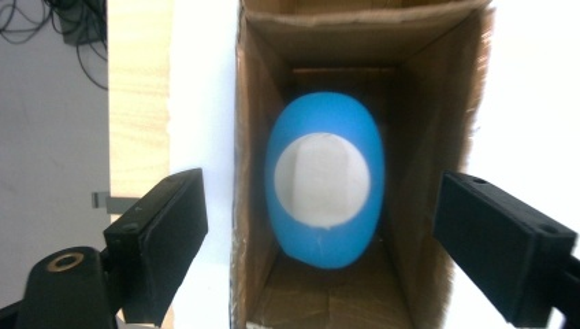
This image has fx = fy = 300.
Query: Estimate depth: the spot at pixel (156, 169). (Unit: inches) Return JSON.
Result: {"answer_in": 13.2}
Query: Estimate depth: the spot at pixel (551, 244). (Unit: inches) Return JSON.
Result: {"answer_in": 2.4}
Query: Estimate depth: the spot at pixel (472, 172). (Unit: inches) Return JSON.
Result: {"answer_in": 10.9}
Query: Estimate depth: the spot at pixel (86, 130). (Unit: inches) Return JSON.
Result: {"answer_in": 44.6}
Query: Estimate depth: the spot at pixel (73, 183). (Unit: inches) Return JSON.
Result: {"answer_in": 45.6}
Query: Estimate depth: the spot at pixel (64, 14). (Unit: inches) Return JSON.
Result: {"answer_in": 42.3}
